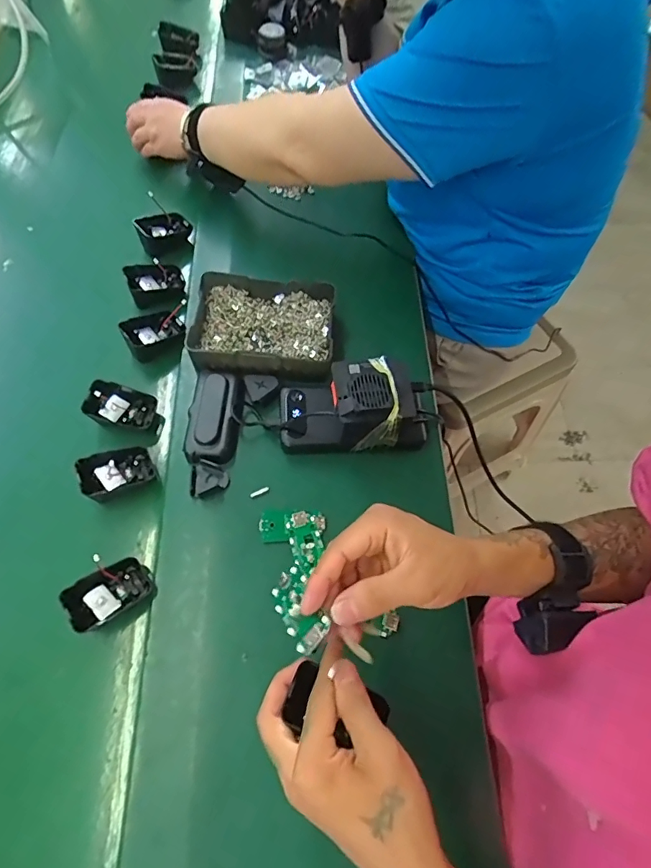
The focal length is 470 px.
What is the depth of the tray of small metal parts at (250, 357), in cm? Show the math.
Endpoints: (187, 333), (332, 332)
Physical size ≈ 17.0 cm
Size in pixels = √((332 - 187)² + (333 - 332)²) = 145 px
Distance from the camera = focal length × physical size / size in pixels = 470 × 17.0 / 145 = 55.1 cm
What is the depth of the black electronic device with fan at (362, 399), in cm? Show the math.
Endpoints: (279, 410), (418, 404)
Physical size ≈ 14.4 cm
Size in pixels = √((418 - 279)² + (410 - 404)²) = 139 px
Distance from the camera = focal length × physical size / size in pixels = 470 × 14.4 / 139 = 48.7 cm
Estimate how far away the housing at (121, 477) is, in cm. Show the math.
Endpoints: (79, 485), (153, 462)
Physical size ≈ 7.9 cm
Size in pixels = √((153 - 79)² + (485 - 462)²) = 77 px
Distance from the camera = focal length × physical size / size in pixels = 470 × 7.9 / 77 = 48.2 cm
